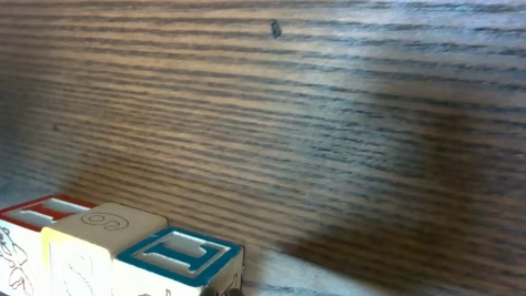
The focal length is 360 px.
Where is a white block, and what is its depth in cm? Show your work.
Pixel: (17, 222)
Edges: (5, 293), (46, 196)
Span in pixels = √((46 − 5)² + (293 − 196)²) = 105 px
True span ≈ 3.9 cm
Depth = focal length × true span / span in pixels = 360 × 3.9 / 105 = 13.4 cm
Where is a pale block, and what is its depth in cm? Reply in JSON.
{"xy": [180, 262], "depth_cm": 10.4}
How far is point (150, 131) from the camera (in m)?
0.13
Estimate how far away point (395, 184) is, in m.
0.09
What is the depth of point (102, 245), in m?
0.11
